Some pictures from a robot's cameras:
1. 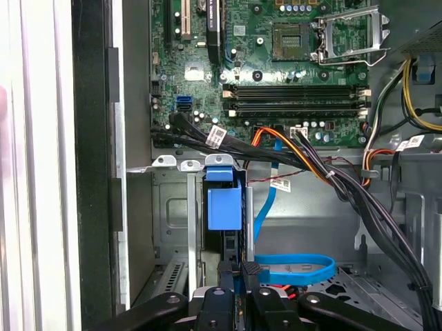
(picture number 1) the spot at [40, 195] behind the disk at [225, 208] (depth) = 16.1 centimetres
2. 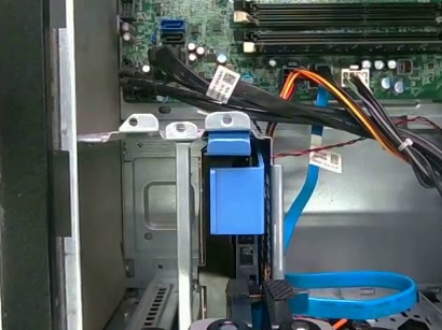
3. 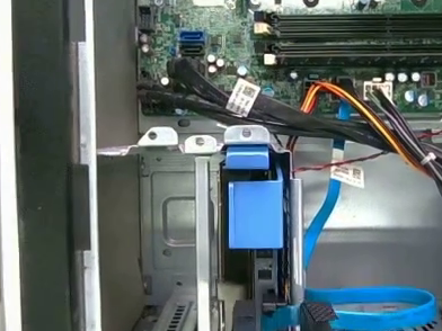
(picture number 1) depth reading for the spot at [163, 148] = 31.8 centimetres
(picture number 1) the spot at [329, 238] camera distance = 33.2 centimetres
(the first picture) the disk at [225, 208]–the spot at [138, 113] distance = 13.9 centimetres
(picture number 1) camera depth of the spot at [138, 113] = 25.6 centimetres
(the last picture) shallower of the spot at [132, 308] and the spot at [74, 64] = the spot at [74, 64]
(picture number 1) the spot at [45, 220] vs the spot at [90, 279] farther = the spot at [45, 220]
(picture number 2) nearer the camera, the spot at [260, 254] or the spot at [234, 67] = the spot at [260, 254]
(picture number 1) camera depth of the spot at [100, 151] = 15.5 centimetres
